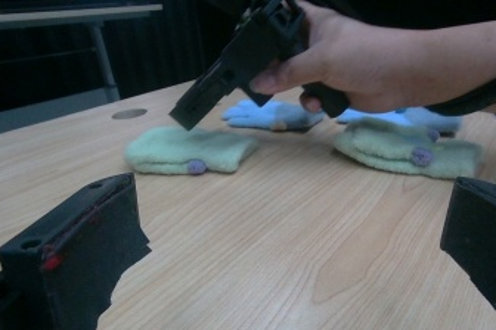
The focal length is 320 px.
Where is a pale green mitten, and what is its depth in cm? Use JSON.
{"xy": [170, 151], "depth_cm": 28.9}
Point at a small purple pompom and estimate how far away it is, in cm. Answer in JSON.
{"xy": [197, 167], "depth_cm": 28.0}
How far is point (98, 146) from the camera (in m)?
0.361
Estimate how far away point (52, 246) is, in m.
0.060
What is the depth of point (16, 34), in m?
1.473
